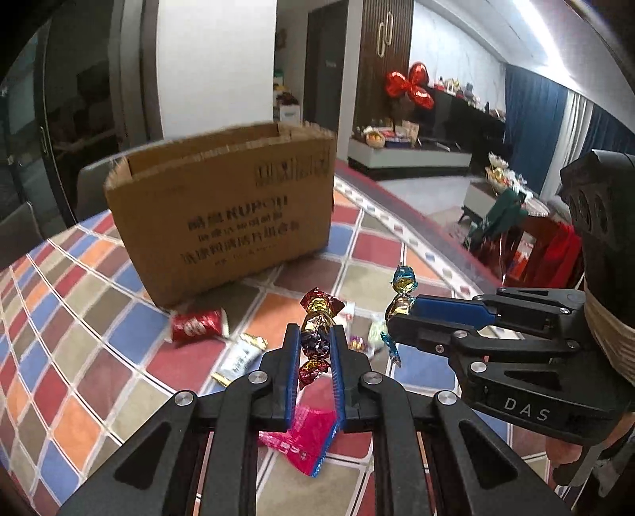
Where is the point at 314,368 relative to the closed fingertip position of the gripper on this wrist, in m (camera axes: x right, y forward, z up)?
(0.000, 0.001, -0.022)

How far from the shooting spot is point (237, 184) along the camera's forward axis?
202 millimetres

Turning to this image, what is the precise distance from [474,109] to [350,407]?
4.01m

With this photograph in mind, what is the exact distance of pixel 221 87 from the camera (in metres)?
0.89

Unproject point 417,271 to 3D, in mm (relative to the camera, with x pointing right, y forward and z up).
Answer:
(138, 308, -2)

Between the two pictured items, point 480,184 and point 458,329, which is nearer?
point 458,329

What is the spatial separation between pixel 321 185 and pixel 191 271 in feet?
0.54

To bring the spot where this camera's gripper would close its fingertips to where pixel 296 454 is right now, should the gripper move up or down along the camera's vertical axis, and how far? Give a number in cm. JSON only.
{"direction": "down", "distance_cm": 9.5}

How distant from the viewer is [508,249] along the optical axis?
42.8 centimetres

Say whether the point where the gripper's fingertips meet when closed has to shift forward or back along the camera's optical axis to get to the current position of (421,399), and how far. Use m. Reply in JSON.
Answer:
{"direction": "back", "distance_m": 0.062}

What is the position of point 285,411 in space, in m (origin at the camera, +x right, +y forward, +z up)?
(-0.009, 0.067, -0.044)

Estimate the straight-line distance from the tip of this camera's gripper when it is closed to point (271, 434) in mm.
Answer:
88

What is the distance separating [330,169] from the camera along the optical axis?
245 millimetres

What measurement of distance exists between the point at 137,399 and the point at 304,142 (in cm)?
29.4

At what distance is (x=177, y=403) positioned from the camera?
6.0 cm

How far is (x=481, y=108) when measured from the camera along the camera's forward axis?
2430mm

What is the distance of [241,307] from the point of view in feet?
0.83

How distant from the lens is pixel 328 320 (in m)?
0.14

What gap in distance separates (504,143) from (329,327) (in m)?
4.69

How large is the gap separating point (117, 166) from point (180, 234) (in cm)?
12.3

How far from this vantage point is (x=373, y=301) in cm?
26.7

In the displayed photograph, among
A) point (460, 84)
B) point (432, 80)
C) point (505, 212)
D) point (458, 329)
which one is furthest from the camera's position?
point (460, 84)

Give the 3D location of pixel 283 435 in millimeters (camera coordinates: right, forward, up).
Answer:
(-22, 143, -117)

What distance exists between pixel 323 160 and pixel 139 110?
50.64 inches

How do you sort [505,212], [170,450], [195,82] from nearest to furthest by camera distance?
[170,450]
[505,212]
[195,82]

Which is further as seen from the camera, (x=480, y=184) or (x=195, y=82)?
(x=480, y=184)

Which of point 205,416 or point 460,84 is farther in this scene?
point 460,84
